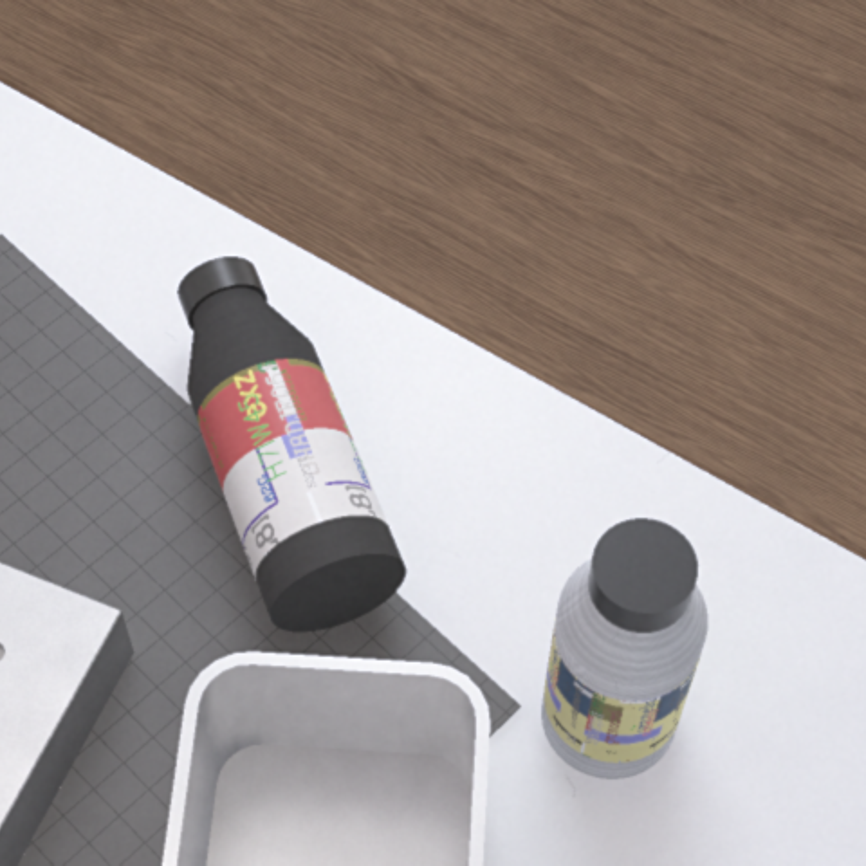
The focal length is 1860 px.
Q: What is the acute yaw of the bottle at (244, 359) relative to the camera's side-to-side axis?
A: 69 deg
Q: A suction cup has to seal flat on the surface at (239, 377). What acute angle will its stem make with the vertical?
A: 19 deg
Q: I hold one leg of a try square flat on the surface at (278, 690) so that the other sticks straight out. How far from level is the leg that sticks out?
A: 0 deg
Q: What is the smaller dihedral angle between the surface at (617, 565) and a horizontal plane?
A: 0 deg
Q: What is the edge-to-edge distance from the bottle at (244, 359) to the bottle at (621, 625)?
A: 6 centimetres
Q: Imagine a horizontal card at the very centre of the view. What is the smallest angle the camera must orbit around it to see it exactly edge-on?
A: 59 deg
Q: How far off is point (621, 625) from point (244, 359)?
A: 17 centimetres
